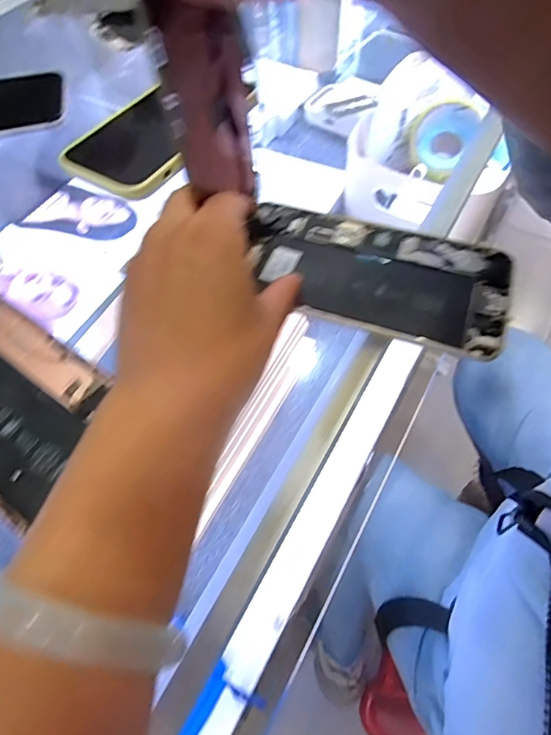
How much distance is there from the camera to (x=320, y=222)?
28.4cm

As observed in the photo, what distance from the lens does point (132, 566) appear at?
13.5 centimetres

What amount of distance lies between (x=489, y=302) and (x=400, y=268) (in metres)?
0.051

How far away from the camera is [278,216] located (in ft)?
0.941

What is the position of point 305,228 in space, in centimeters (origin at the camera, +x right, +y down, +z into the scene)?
(1.9, -8.5, 28.3)

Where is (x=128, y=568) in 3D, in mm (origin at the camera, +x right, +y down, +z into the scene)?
(-43, 58, 134)

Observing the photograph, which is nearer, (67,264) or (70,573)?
(70,573)

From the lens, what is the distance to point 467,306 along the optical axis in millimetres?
249

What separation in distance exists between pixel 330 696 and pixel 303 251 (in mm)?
963

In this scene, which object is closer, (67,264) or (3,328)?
(3,328)

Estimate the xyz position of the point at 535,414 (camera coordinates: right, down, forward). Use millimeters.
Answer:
(322, 58, 569)

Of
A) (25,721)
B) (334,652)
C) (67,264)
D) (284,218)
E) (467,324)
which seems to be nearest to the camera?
(25,721)

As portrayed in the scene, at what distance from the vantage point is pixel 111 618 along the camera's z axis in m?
0.127

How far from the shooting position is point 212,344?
6.69 inches

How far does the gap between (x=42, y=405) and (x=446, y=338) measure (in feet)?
0.660

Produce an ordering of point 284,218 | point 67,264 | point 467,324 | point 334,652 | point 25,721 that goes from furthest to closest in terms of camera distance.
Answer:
point 334,652 → point 67,264 → point 284,218 → point 467,324 → point 25,721

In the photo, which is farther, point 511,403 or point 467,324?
point 511,403

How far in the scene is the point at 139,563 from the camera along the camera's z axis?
13.6 centimetres

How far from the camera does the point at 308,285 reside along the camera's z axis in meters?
0.257

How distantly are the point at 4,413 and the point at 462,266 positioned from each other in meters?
0.250

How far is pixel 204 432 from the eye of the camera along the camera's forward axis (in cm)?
16.0

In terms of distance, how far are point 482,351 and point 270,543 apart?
0.457ft

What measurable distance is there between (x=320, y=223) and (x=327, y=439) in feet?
0.435
